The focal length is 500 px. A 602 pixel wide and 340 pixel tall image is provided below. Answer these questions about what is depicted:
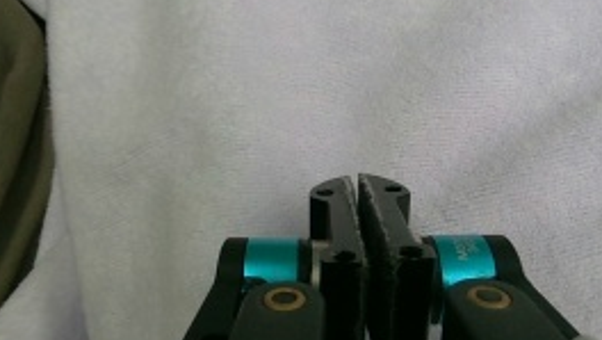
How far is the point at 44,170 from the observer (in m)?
0.224

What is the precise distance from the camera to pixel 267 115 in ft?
0.560

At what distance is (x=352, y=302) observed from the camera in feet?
0.270

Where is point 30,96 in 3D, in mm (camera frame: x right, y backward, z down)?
(-126, -233, -34)

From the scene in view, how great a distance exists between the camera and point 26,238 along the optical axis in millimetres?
210

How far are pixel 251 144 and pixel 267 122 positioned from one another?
0.42 inches

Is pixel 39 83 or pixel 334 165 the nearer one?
pixel 334 165

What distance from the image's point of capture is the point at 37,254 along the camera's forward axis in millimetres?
208

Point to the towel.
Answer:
[530,76]

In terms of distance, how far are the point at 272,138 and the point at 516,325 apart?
11.4cm

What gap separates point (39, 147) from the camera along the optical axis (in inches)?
8.96

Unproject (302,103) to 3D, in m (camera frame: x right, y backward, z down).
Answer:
(0.000, -0.174, -0.023)

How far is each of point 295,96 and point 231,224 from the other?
53 millimetres

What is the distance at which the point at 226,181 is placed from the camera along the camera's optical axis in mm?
158

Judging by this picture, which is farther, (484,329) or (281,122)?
(281,122)

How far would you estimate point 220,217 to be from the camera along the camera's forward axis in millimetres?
151
